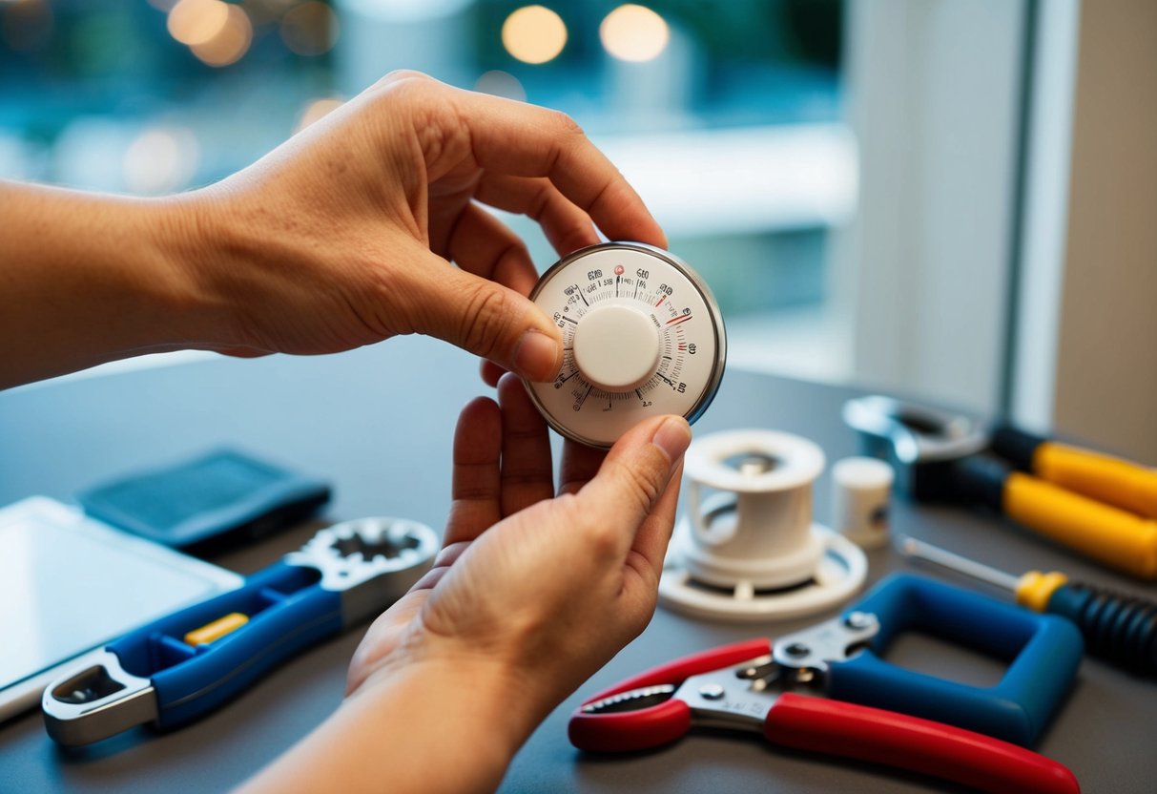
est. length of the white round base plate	8.8 centimeters
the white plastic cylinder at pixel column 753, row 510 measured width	6.7 centimeters
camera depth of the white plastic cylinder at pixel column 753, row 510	65.3 centimeters
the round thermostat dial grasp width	7.6 centimeters
